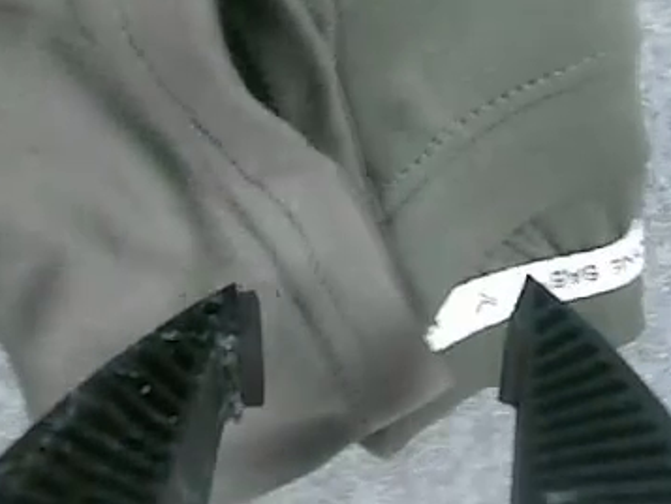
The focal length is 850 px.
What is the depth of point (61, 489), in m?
0.089
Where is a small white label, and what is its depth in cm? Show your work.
Position in the image: (480, 301)
Edge pixels: (433, 323), (644, 249)
Span in the image = sqrt((644 - 433)**2 + (323 - 249)**2) = 224 px
Actual span ~ 4.3 cm
Distance = focal length * actual span / span in the image = 850 * 4.3 / 224 = 16.3 cm
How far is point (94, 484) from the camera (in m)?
0.090
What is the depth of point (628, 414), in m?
0.099
